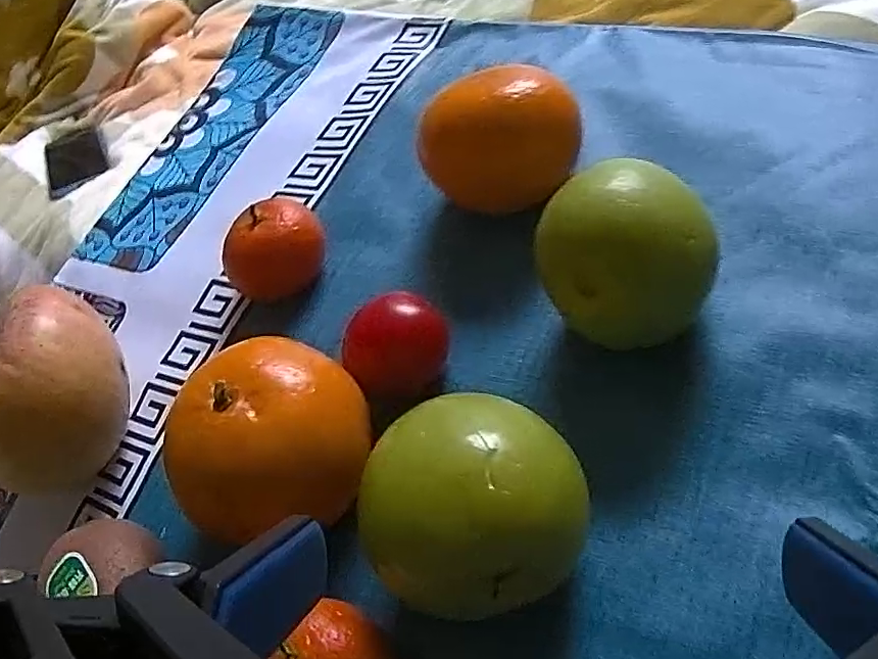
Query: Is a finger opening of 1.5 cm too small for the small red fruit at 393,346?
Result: Yes
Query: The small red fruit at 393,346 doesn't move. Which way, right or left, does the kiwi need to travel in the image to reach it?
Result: right
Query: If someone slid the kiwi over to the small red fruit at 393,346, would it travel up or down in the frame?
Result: up
